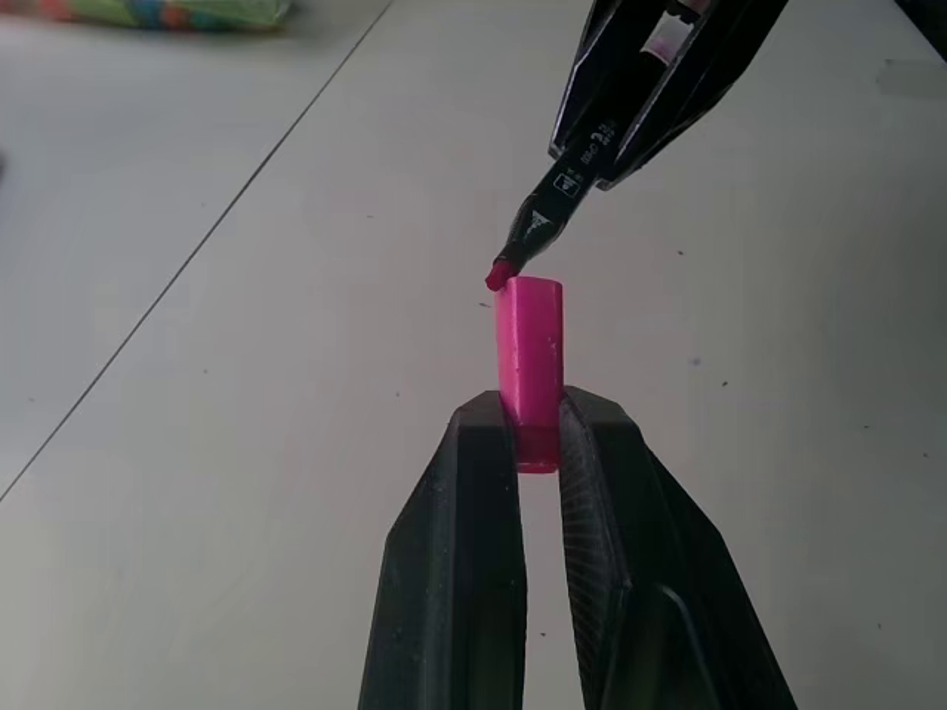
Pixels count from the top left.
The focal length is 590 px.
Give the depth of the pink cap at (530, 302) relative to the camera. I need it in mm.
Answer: Looks like 102 millimetres.
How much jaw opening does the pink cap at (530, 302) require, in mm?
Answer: I'd say 11 millimetres.
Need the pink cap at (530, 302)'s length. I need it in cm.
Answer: Looks like 3.4 centimetres.
